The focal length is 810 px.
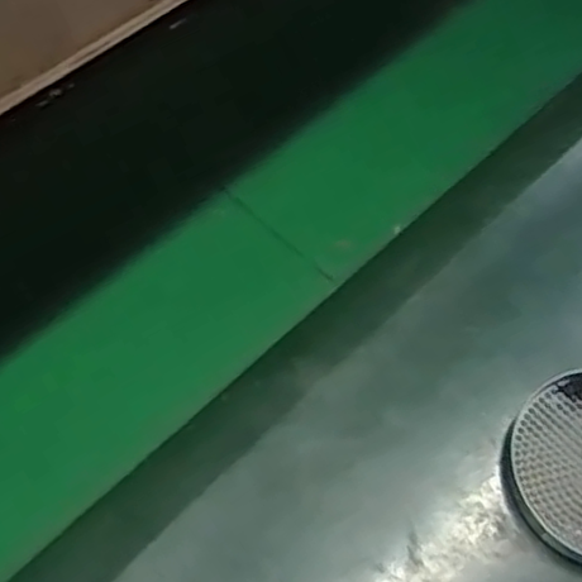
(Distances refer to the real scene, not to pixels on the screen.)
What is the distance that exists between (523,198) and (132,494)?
1.110 ft

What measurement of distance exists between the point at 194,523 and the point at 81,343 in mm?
160

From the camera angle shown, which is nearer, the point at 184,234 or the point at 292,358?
the point at 292,358

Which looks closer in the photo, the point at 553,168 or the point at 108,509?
the point at 108,509

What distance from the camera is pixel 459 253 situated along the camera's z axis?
22.15 inches

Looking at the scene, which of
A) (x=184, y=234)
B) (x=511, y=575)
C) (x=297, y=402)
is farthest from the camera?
(x=184, y=234)

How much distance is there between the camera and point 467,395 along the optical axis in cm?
51.8

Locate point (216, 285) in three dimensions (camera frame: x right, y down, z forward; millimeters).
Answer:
(-50, -5, 566)

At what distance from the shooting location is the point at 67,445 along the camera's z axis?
1.824 feet

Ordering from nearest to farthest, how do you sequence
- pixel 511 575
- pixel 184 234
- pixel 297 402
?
pixel 511 575 → pixel 297 402 → pixel 184 234

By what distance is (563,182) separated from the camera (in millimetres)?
596

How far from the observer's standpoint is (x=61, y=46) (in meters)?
0.673

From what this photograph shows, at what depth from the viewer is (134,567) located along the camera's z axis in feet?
1.535

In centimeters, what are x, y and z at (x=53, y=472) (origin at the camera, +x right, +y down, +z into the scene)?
(-15.4, 11.7, 55.1)

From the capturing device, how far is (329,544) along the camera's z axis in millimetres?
477

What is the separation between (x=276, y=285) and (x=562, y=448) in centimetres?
21.2

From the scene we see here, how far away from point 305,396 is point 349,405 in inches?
1.11

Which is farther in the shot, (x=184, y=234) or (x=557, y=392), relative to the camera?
(x=184, y=234)

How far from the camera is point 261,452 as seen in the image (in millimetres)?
498

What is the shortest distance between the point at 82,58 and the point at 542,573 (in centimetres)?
51.5

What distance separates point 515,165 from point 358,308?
0.177 metres

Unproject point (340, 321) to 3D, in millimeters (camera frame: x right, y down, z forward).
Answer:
(34, 20, 544)

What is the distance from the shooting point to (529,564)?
466 millimetres
